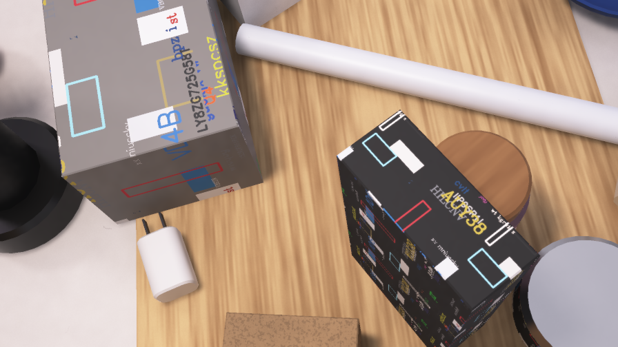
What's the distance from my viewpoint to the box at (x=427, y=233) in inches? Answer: 11.0
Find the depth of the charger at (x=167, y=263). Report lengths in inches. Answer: 17.2
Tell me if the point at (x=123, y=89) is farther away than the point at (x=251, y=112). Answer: no
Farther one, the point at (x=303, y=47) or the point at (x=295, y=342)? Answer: point at (x=303, y=47)
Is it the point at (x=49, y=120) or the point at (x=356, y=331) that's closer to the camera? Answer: point at (x=356, y=331)
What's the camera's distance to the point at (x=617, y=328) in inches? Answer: 15.0
